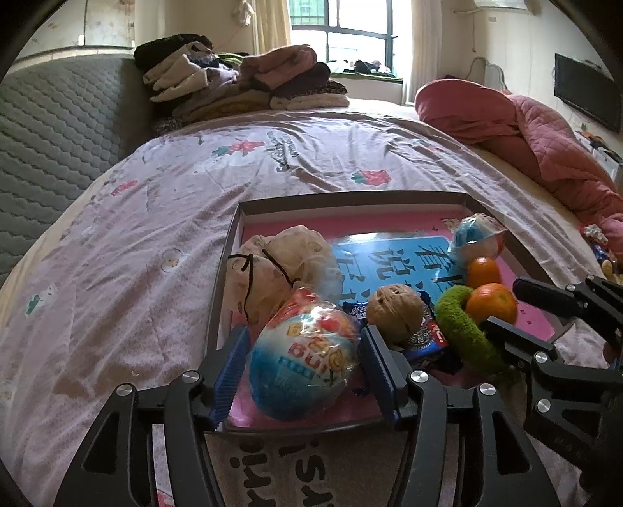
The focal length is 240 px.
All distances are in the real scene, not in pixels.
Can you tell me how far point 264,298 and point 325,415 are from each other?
0.267ft

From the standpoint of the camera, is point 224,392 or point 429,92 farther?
point 429,92

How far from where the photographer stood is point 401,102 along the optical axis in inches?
88.58

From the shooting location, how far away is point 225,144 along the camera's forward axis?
486 mm

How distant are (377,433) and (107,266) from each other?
0.315 meters

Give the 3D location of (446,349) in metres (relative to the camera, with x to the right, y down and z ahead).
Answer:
(0.082, 0.048, 0.119)

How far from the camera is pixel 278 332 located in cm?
11.0

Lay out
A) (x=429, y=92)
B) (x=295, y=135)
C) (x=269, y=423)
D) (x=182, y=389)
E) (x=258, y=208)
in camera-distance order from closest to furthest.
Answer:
(x=182, y=389) < (x=269, y=423) < (x=258, y=208) < (x=295, y=135) < (x=429, y=92)

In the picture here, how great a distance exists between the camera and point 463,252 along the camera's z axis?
0.590ft

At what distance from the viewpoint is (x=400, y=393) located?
6.9cm

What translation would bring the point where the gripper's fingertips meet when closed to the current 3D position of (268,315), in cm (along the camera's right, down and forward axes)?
(-2.5, -0.4, 2.1)

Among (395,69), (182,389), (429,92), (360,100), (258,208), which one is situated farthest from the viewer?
(395,69)

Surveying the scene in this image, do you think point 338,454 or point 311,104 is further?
point 311,104

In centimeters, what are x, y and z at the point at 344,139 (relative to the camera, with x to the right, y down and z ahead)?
(8.1, -28.7, 48.3)

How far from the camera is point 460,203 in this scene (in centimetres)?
27.2

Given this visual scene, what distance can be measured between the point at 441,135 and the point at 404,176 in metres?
0.339

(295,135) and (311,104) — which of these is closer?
(295,135)

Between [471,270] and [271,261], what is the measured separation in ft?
0.521

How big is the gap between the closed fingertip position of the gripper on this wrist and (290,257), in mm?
56

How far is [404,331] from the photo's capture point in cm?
11.7

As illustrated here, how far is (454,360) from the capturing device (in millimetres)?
117

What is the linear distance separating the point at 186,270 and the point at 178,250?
0.033m

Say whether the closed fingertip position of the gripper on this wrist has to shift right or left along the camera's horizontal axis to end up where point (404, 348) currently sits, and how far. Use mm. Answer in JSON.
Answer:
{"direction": "right", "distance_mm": 55}

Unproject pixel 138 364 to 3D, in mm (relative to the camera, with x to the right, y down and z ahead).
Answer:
(-130, 75, 140)

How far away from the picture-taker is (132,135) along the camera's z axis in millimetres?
704

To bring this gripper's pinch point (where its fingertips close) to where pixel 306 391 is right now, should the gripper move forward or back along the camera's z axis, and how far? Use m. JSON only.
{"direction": "back", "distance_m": 0.038}

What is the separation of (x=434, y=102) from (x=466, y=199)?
623 millimetres
